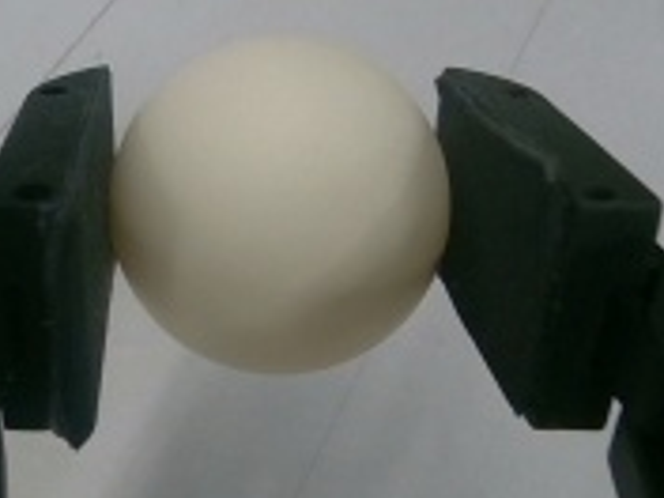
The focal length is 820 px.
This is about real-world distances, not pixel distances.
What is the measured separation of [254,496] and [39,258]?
0.091 metres

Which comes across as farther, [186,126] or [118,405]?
[118,405]

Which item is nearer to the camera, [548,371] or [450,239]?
[548,371]

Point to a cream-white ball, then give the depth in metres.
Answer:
(281,205), 0.093 metres

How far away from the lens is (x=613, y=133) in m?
0.210

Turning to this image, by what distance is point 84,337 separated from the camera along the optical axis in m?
0.086

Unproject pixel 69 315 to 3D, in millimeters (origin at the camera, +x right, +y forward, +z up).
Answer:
(-27, 82, -7)

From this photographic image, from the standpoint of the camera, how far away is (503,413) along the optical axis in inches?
6.87

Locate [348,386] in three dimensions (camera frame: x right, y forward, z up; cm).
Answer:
(0.3, 16.8, -2.8)

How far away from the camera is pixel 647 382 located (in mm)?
86

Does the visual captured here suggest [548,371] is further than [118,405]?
No

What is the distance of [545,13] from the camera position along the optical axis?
0.222m

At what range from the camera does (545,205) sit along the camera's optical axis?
0.088 meters

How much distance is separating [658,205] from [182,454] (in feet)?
0.334

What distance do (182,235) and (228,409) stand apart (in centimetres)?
7.2

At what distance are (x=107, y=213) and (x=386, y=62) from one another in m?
0.116

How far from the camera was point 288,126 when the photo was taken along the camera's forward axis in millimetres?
95

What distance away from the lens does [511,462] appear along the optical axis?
0.560ft
